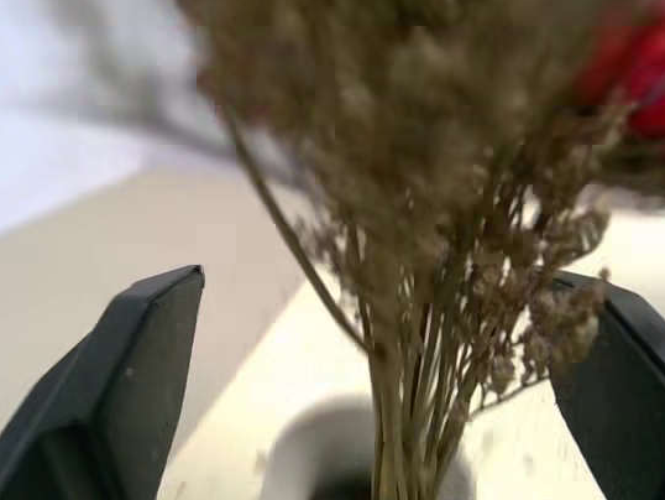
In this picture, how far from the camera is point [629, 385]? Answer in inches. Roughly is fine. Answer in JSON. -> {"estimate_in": 3}
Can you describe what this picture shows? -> A bunch of dried brownish plant stems with small clustered heads stands between two dark gripper fingers, with a blurry pale round object below and a patch of red at the upper right.
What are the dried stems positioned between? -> The dried stems are between the two dark gripper fingers.
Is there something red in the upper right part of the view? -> Yes, there is a blurry red patch in the upper right.
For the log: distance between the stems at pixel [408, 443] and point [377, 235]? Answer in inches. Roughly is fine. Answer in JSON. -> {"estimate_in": 2}
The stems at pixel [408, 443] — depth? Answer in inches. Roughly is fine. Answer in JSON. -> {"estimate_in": 4}
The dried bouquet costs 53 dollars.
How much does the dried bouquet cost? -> The dried bouquet costs 53 dollars.
